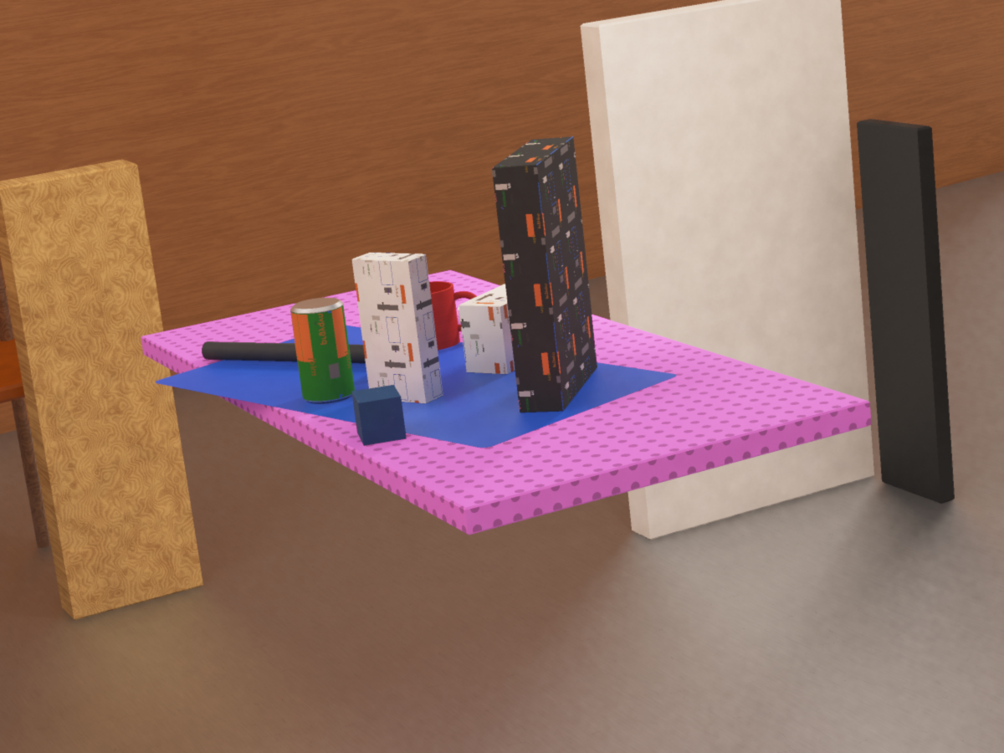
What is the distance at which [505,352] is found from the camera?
8.826 ft

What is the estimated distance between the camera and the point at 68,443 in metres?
4.068

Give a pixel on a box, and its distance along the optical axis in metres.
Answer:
[545, 273], 2.463 metres

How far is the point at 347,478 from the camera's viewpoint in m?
4.841

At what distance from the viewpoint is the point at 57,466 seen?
406.7cm

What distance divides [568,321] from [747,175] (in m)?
1.698

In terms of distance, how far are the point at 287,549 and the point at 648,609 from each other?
900 mm

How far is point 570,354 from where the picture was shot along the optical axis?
2545 millimetres

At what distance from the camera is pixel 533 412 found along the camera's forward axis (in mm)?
2514

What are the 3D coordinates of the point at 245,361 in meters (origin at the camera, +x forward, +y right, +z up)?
(2.925, -0.350, 0.021)

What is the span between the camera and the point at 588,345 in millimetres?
2638

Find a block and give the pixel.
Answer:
(379, 415)

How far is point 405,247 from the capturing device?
6182 millimetres

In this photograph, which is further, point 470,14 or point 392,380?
point 470,14

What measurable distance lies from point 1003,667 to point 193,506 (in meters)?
2.006

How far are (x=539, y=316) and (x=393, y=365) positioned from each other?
23.0cm

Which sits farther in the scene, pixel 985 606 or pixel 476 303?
pixel 985 606

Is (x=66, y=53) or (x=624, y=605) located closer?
(x=624, y=605)

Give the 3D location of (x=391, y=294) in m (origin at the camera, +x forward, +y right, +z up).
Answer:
(2.587, -0.133, 0.100)
